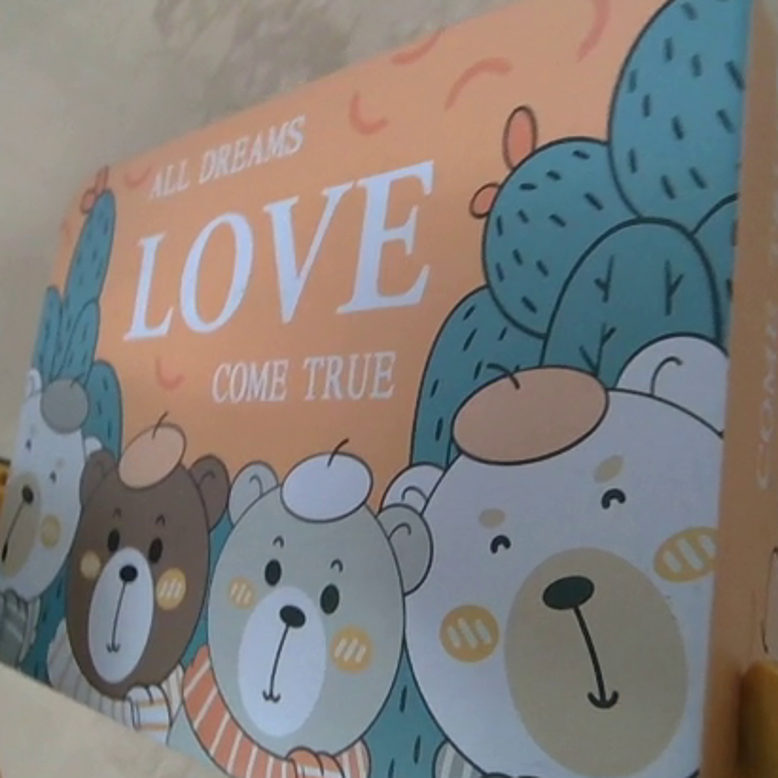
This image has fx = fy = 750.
(1) The gripper needs to line up with the box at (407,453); what side-to-side move does that take? Use inches.
Solution: 0.3 right
(2) The box relative to the end effector axis, up/down, as seen from the wrist camera? Use inches.
Solution: 0.8 up
(3) how much further does the gripper need to advance to be level with the box
Use inches. Just the number.
Solution: 1.1
